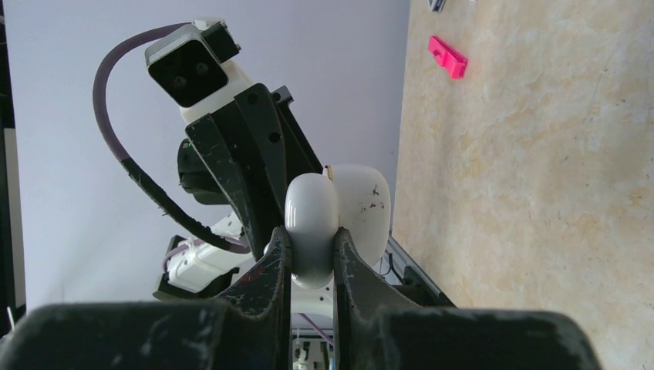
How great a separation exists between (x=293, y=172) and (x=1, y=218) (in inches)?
38.86

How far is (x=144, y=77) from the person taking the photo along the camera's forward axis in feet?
2.544

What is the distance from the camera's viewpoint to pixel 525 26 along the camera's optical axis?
1.185ft

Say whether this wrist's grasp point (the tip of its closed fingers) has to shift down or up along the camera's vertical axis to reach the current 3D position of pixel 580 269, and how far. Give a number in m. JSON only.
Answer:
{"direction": "down", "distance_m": 0.049}

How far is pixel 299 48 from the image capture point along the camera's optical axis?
0.806 m

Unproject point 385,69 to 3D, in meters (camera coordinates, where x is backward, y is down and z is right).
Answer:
(-0.828, -0.293, 0.146)

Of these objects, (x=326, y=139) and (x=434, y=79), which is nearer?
(x=434, y=79)

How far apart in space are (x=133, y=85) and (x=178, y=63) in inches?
26.68

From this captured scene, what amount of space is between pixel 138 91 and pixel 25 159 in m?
0.321

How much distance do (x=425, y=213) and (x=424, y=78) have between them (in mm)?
267

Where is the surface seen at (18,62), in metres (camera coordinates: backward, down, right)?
(-0.754, -0.286, -0.704)

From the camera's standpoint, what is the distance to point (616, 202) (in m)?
0.249

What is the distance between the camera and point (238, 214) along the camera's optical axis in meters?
0.189

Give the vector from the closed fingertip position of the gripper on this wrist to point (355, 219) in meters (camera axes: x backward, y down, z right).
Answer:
(-0.003, -0.006, 0.017)

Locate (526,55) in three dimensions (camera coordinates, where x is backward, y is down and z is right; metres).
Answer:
(-0.357, -0.142, 0.216)

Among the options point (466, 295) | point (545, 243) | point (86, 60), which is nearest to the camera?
point (545, 243)

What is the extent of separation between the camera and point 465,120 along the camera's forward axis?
1.596ft

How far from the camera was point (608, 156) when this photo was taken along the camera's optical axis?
0.257 m

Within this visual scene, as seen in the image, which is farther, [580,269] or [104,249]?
[104,249]

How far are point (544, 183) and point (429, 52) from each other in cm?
39.7

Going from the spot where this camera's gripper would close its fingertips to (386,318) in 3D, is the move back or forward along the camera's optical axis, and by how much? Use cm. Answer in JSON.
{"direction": "back", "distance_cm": 11.6}

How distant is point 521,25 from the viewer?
367 mm

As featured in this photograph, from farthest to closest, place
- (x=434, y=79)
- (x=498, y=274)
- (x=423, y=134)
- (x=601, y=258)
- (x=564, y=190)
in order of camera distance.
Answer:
(x=423, y=134) > (x=434, y=79) > (x=498, y=274) > (x=564, y=190) > (x=601, y=258)

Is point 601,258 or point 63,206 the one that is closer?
point 601,258

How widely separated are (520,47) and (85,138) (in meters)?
0.905

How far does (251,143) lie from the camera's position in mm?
234

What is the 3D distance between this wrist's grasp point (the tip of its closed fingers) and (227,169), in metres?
0.089
